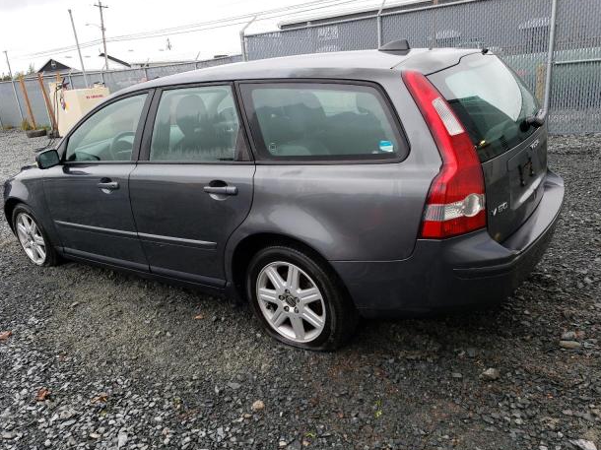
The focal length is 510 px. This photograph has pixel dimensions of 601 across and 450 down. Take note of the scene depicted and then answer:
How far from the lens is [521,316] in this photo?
10.2 feet

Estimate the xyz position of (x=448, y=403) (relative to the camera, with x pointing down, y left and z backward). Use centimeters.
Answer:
(86, -72, -248)

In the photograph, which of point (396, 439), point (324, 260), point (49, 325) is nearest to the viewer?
point (396, 439)

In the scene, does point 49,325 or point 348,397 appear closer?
point 348,397

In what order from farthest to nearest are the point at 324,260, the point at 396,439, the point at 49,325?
the point at 49,325 → the point at 324,260 → the point at 396,439

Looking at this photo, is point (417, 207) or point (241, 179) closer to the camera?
point (417, 207)

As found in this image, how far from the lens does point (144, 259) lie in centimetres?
359

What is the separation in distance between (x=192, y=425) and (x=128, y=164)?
1.85 metres

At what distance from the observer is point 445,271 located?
7.88 ft

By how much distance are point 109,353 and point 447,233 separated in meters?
2.20

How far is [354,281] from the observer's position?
2593 mm

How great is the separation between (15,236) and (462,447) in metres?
5.03

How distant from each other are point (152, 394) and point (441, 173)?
6.24ft

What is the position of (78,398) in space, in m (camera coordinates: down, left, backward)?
(0.95, 1.21, -2.77)

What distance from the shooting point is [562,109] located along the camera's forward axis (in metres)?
7.98

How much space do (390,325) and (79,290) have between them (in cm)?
256

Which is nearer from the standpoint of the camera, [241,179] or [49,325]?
[241,179]

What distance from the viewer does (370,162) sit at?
249 cm

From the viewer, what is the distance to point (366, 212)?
96.6 inches

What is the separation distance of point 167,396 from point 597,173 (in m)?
5.51

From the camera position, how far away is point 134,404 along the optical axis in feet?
8.84

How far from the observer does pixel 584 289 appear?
338 cm

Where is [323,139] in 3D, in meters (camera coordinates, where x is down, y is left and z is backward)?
(-0.45, -0.12, -2.67)
